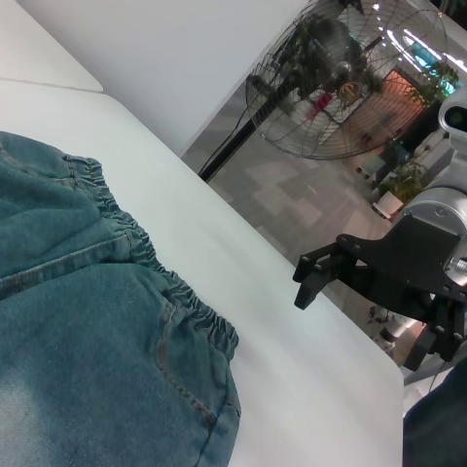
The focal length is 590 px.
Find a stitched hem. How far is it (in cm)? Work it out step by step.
Location: (85, 169)
Edges: (70, 156), (233, 356)
Apparent size = √((233 − 70)² + (356 − 156)²) = 258 px
Real size ≈ 23.9 cm
Distance from the camera = focal length × real size ÷ apparent size = 590 × 23.9 ÷ 258 = 54.7 cm
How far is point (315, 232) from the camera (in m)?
3.11
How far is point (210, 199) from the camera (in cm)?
81.2
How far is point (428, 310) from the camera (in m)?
0.45
